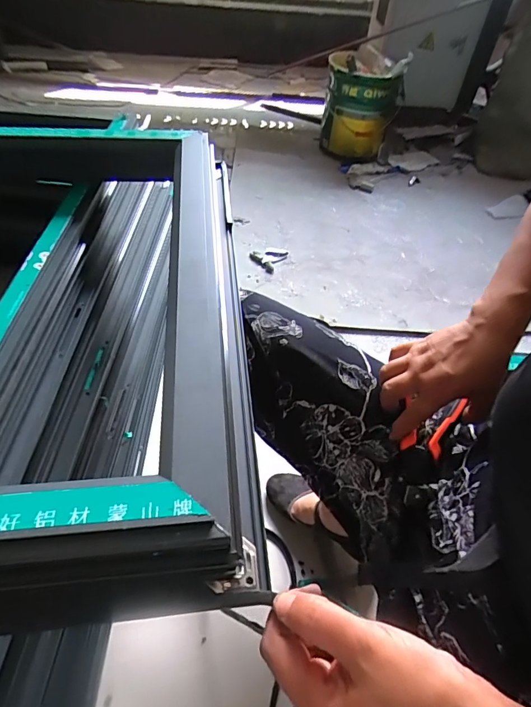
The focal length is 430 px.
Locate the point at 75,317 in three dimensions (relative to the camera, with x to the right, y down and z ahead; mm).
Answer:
(-230, -43, 519)

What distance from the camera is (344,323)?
3.861 ft

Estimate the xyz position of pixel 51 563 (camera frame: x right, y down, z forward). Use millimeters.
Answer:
(-119, 117, 238)

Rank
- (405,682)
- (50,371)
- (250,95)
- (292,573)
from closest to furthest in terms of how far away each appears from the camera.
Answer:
(405,682) → (50,371) → (292,573) → (250,95)

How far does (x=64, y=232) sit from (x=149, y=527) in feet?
1.33

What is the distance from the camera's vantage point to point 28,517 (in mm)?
235

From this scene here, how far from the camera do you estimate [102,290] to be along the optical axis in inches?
22.87

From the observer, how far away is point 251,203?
4.845ft

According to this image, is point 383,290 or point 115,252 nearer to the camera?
point 115,252

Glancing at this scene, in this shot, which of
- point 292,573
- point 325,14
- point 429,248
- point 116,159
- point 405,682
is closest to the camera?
point 405,682

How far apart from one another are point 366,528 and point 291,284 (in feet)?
2.78

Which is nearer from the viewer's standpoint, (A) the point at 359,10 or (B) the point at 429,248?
(B) the point at 429,248

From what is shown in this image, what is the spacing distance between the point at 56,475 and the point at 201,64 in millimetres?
2540

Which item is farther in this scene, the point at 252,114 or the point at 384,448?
the point at 252,114

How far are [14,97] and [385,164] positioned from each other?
1.78 metres

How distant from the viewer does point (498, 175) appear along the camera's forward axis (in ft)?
5.70

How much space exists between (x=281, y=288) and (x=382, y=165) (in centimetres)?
88.2

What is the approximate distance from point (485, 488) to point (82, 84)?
261.5 cm

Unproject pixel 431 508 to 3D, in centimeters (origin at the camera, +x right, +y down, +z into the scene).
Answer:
(17.2, 16.1, 44.4)

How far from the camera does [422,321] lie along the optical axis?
3.989 feet

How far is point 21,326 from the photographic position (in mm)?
422

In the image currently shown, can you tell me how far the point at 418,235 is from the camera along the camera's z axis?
58.18 inches

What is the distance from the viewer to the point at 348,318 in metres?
1.18
